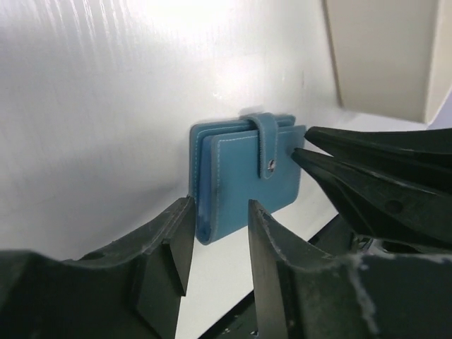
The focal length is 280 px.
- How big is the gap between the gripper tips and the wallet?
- 1.6 inches
